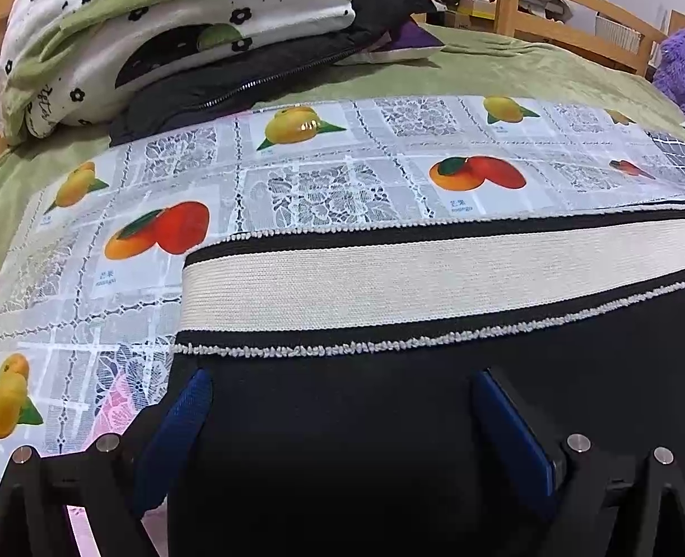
Depth ordering question: the spot at x=359, y=444 in front of the spot at x=133, y=455 relative to the camera? -> no
is the camera less than 59 cm away from the spot at x=213, y=153 -> yes
Of the spot at x=553, y=89 and the spot at x=408, y=532, which lies nearer to the camera? Tell me briefly. -> Should be the spot at x=408, y=532.
Looking at this photo, what's the depth of the spot at x=170, y=454? Answer in a sentence. -> Its depth is about 7.7 cm.
